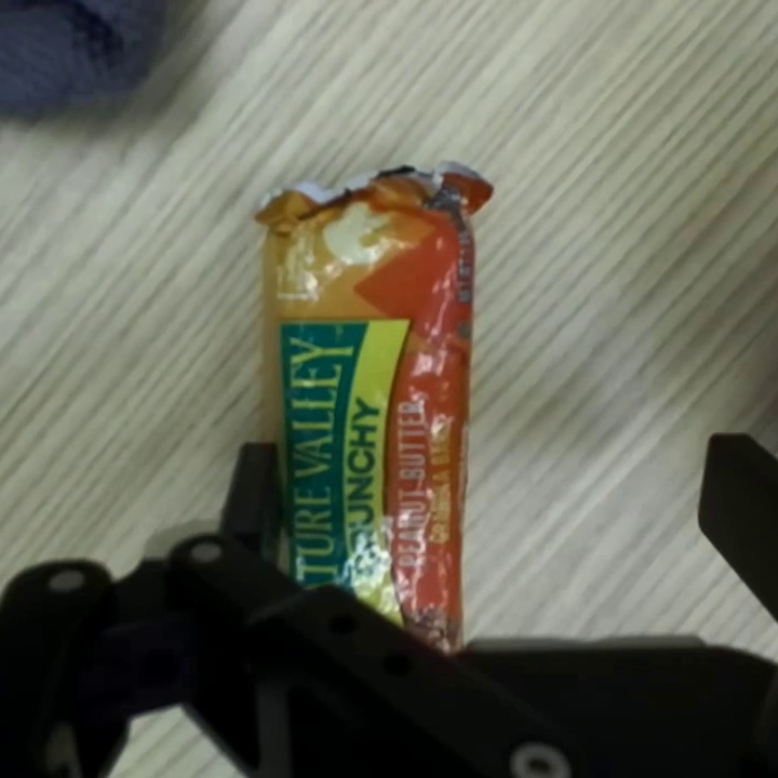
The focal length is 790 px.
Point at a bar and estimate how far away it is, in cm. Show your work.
Position in the image: (367, 411)
Endpoints: (267, 393), (468, 408)
Size in the image = √((468 - 267)² + (408 - 393)²) = 202 px
Actual size ≈ 4.0 cm
Depth = focal length · actual size / size in the image = 790 · 4.0 / 202 = 15.6 cm
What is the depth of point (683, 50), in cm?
17.4
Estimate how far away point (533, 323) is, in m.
0.181
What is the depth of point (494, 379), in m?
0.182
